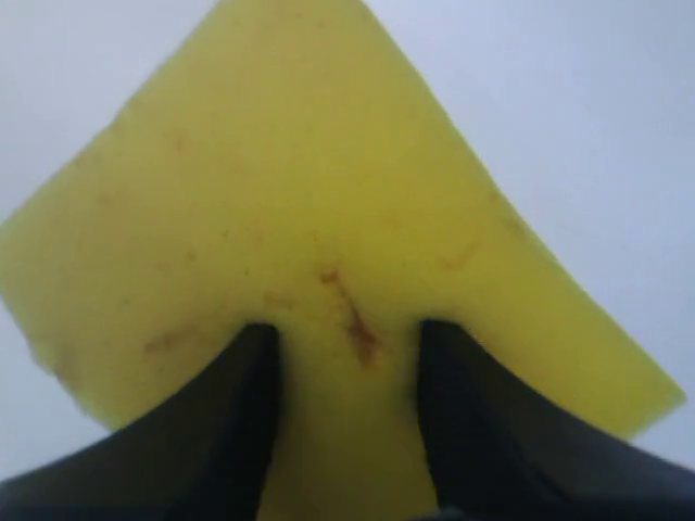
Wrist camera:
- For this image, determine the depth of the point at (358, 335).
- 12.5 centimeters
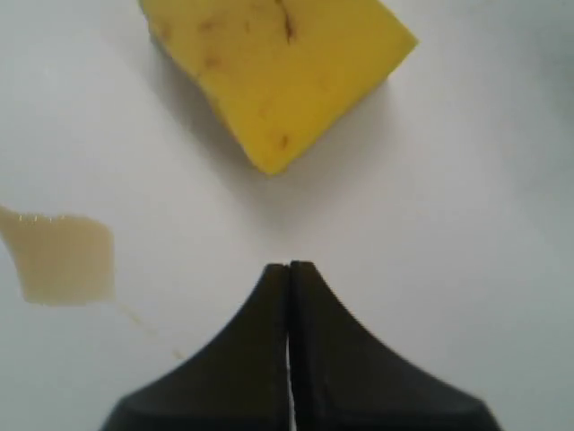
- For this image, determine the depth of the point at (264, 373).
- 6.4 centimeters
